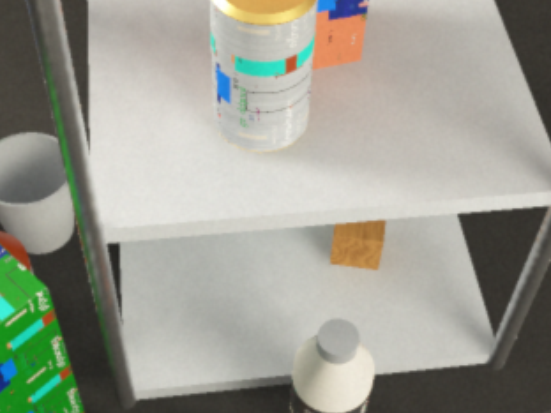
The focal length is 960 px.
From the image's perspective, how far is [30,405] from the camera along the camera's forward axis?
0.69 m

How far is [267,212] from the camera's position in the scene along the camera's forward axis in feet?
2.06

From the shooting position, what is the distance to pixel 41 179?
2.967ft

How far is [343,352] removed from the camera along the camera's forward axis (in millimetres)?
672

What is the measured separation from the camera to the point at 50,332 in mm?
652

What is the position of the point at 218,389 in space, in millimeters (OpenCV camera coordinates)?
(-48, 154, 811)

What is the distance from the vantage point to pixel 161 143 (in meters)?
0.66

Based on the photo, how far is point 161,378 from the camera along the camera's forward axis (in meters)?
0.80

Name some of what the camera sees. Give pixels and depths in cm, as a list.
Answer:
- block (357,244): 84.8 cm
- bottle (329,392): 69.3 cm

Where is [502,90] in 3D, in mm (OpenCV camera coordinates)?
(167, -85, 704)

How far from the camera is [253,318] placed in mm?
840
